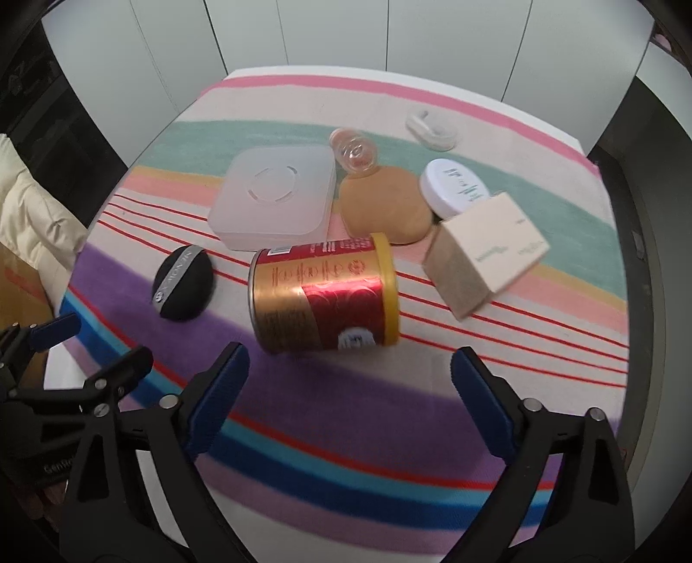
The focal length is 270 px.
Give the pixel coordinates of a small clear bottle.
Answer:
(355,151)

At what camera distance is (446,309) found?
156 millimetres

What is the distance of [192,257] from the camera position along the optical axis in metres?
0.16

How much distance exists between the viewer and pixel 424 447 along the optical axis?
12.3 cm

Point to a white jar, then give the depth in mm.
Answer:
[456,186], 163 mm

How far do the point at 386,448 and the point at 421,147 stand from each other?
0.760 feet

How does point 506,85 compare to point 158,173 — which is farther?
point 506,85

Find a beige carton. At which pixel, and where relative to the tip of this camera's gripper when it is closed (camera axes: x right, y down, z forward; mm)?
(482, 256), offset (62, -44, -16)

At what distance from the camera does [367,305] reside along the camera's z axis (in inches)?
4.17

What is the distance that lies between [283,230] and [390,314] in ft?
0.27

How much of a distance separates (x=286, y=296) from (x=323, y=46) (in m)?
1.20

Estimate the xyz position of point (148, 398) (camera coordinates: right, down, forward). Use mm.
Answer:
(-142, 91, 136)

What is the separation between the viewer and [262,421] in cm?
13.3

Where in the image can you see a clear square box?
(272, 195)

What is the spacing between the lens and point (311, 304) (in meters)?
0.11

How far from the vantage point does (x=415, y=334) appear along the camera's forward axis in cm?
15.1

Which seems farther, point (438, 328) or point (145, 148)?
point (145, 148)

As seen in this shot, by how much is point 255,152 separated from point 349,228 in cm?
9.7

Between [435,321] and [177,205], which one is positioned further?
[177,205]

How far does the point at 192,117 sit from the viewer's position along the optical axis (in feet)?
0.87

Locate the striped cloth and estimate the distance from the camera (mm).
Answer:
[302,407], 137 mm

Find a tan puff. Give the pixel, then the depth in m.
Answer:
(386,208), 0.167 m

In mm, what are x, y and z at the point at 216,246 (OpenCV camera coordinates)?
(-97, -19, 181)
